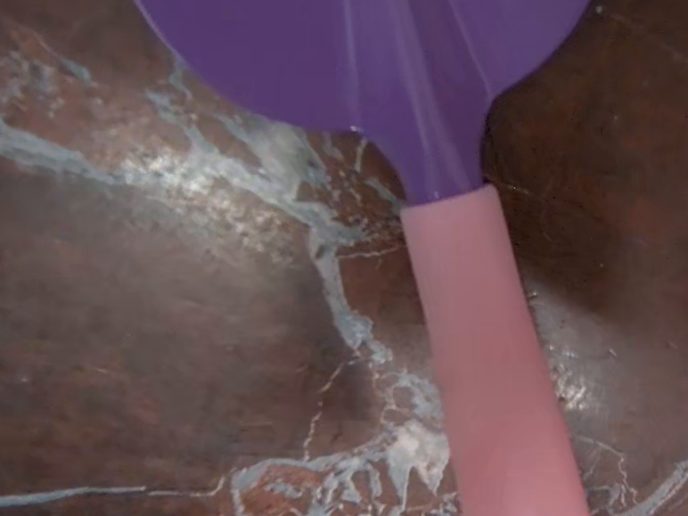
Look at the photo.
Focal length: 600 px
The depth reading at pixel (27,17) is 0.111 m.
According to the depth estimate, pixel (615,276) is 0.112 m from the camera.
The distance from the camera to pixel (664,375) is 0.118 m.
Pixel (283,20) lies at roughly 0.099 m from the camera.
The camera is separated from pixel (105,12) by 0.109 m.
